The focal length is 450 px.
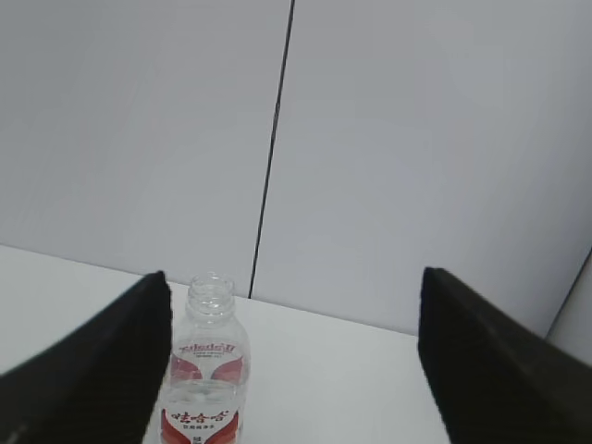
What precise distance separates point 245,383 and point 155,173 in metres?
0.317

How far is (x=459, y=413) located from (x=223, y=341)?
0.724 feet

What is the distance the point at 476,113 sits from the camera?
473 millimetres

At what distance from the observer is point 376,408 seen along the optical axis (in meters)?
0.494

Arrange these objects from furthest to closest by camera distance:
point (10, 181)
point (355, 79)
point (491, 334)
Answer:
point (10, 181)
point (355, 79)
point (491, 334)

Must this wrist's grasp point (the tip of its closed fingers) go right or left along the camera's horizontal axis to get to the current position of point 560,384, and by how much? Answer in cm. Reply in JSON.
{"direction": "right", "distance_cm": 4.1}

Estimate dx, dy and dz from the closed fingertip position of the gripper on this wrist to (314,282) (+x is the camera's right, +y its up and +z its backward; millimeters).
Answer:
(22, -76, -472)

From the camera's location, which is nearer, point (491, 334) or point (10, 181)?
point (491, 334)

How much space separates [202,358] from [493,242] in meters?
0.383

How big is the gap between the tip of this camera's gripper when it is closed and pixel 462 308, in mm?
44

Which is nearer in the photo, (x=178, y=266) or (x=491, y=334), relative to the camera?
(x=491, y=334)

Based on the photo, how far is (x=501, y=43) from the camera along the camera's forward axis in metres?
0.442

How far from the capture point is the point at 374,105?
1.582 feet

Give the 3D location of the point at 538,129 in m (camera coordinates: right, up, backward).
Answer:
(0.248, 0.079, -0.472)

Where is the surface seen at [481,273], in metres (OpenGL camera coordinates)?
(0.223, -0.083, -0.555)

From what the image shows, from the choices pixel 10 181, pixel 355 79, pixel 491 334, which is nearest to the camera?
pixel 491 334

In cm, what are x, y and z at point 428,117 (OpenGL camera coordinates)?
(13.8, 9.3, -48.1)

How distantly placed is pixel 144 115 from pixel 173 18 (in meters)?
0.113

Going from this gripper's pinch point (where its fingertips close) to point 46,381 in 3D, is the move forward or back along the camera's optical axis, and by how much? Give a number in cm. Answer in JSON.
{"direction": "back", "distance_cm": 4.9}

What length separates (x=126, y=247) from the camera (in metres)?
0.607

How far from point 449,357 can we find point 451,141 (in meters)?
0.423

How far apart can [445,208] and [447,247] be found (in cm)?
5.2

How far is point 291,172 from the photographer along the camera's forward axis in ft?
1.733

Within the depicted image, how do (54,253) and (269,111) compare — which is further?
(54,253)

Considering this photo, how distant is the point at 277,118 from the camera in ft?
1.649

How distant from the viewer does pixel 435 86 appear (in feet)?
1.530

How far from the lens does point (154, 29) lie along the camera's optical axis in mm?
478
